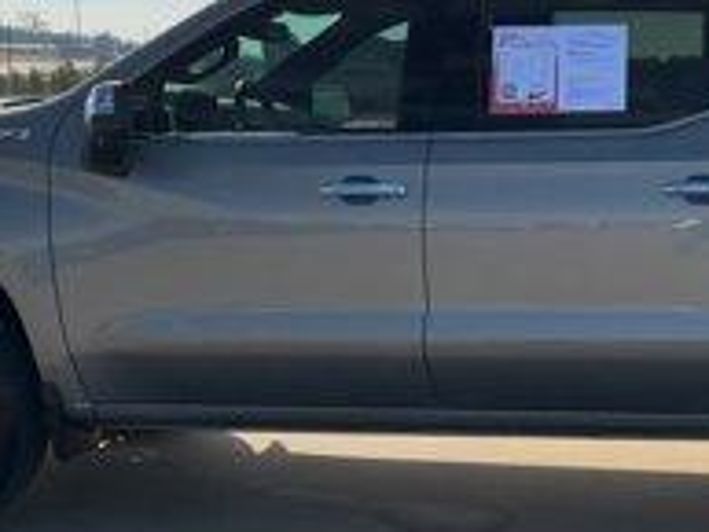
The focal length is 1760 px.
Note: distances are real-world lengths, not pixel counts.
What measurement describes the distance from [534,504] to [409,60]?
67.2 inches

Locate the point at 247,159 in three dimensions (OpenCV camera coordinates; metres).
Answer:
(-0.33, -0.33, 5.69)

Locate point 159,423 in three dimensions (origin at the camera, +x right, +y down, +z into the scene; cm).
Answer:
(-64, 52, 593)

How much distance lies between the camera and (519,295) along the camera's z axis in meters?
5.48

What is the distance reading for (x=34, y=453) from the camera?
19.5 ft

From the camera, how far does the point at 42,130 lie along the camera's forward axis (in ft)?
19.1

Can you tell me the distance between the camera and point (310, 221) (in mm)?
5613

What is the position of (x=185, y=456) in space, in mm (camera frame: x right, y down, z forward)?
(-667, 765, 7146)

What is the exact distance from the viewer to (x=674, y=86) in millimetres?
5415

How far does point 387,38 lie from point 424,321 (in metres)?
0.91

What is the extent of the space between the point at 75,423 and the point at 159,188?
866 mm

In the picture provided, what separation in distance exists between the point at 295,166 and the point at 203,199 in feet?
1.03

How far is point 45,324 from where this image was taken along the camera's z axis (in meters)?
5.85

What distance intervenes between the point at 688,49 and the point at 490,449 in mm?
2296

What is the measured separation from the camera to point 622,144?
5387mm

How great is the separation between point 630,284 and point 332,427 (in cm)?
109

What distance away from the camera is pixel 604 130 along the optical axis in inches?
214

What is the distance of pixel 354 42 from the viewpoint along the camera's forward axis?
5.70 m
